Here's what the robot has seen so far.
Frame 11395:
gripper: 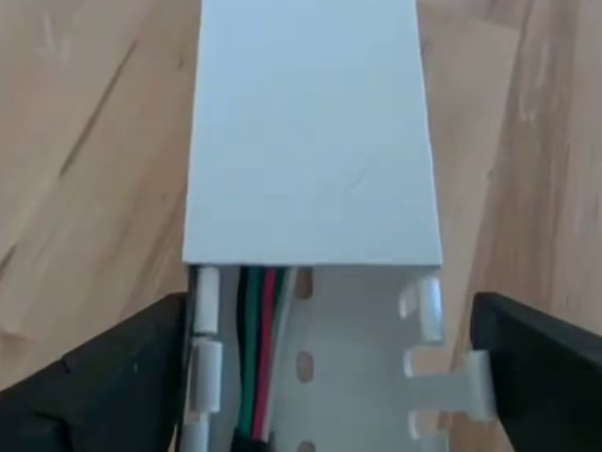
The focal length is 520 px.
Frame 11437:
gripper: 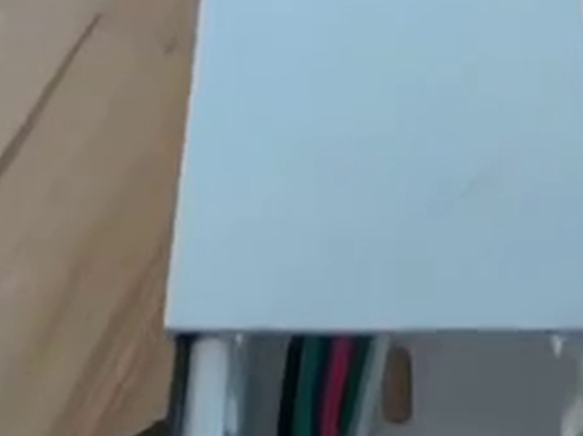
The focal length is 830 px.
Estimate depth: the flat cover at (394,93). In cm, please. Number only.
10.3

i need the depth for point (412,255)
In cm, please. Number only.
9.3

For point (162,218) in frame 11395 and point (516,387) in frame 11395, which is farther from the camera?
point (162,218) in frame 11395

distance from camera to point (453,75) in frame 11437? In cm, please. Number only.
10.4

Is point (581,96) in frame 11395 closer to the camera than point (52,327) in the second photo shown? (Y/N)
N

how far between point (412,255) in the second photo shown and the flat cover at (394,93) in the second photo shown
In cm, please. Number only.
2.2

